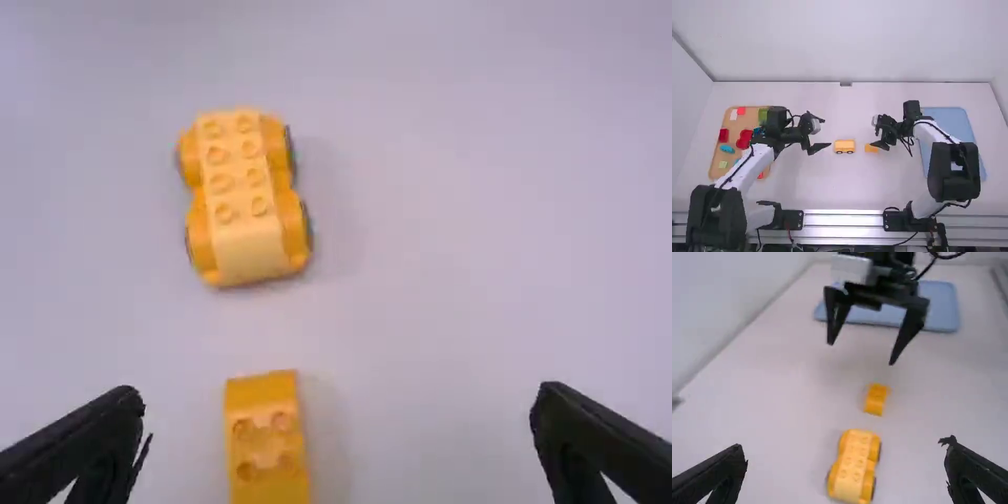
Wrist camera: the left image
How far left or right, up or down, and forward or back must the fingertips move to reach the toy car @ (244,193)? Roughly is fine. left: 5 cm, up: 1 cm, forward: 12 cm
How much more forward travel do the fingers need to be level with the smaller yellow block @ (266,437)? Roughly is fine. 4 cm
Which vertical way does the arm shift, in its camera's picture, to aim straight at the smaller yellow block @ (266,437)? down
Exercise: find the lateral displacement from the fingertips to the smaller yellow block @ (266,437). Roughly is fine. left: 3 cm
